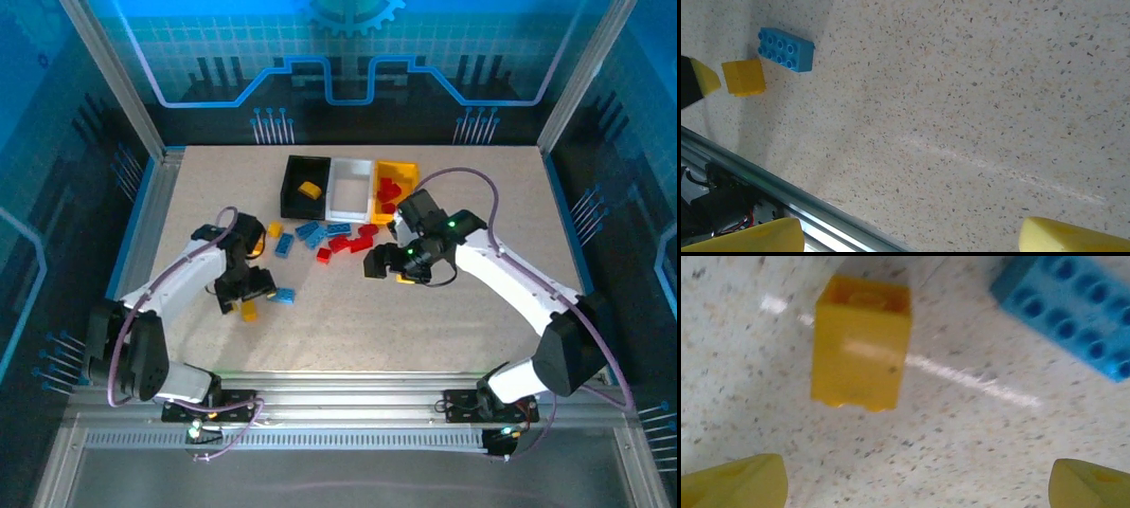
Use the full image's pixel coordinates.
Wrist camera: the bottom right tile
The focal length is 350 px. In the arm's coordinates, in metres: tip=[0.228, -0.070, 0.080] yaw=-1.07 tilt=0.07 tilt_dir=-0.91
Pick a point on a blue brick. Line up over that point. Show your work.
Blue brick: at (1080, 304)
Where the gripper would land: (906, 352)
Error right in the picture ≈ 0.062 m
Error up in the picture ≈ 0.029 m
Picture right, in the arm's axes = (cos(yaw), sin(yaw)) = (cos(-1.07), sin(-1.07)) = (0.480, -0.877)
Picture up, in the arm's axes = (-sin(yaw), cos(yaw)) = (0.877, 0.480)
Move = error right × picture right + error up × picture up = 0.062 × (0.480, -0.877) + 0.029 × (0.877, 0.480) = (0.055, -0.040) m
Goal = tip + move = (0.228, -0.070) + (0.055, -0.040) = (0.283, -0.110) m
Length of the move = √(0.055² + (-0.040)²) = 0.068 m
Lined up before moving (within 0.02 m)? 0.068 ≥ 0.02, so no
